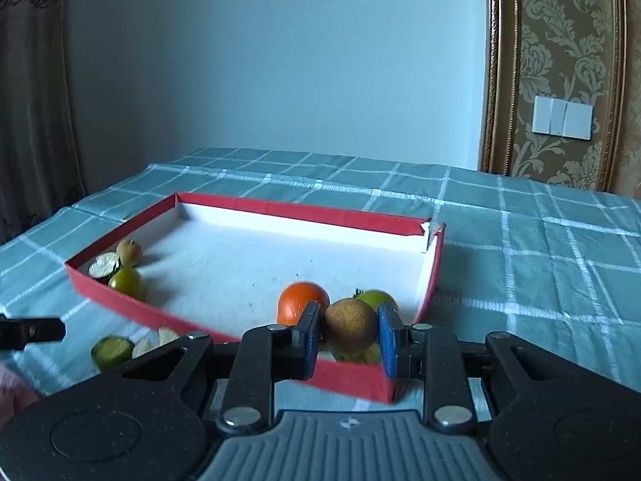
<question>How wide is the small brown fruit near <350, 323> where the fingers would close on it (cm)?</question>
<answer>2</answer>
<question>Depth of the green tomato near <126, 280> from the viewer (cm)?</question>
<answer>26</answer>
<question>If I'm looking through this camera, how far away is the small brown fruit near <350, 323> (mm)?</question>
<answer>123</answer>
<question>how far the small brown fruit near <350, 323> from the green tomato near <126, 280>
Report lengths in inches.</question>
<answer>9</answer>
